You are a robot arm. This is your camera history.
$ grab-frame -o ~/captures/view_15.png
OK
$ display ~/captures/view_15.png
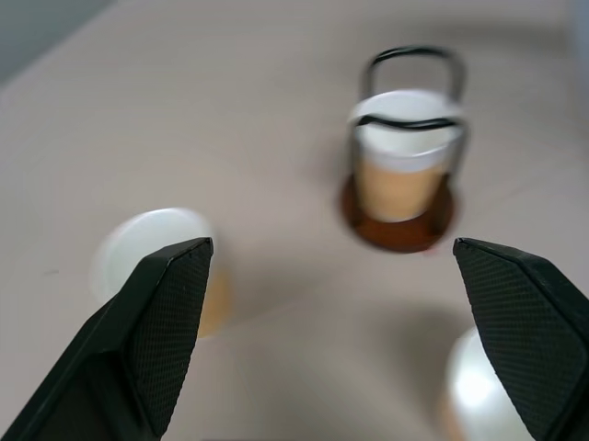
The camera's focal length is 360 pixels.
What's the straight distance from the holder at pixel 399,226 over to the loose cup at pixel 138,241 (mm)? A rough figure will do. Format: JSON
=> {"value_mm": 204}
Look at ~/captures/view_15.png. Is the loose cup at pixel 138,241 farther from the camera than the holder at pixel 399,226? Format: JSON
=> {"value": false}
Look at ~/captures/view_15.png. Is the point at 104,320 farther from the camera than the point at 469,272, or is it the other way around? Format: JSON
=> {"value": "point at 469,272"}
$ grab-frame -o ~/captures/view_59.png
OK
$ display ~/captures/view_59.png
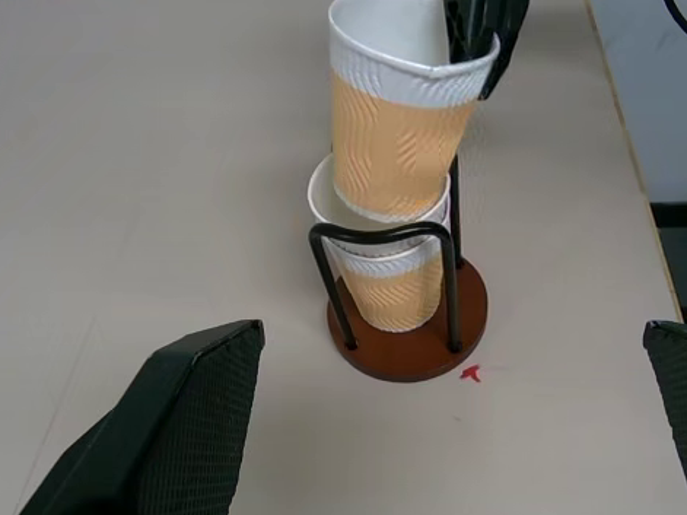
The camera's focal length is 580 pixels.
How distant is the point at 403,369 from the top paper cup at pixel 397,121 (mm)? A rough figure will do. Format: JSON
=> {"value_mm": 162}
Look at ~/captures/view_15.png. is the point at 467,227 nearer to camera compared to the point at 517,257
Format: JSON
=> {"value": false}
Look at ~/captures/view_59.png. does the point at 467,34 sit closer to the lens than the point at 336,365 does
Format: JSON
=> {"value": true}
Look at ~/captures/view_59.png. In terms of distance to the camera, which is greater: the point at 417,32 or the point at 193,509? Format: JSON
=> {"value": "point at 417,32"}
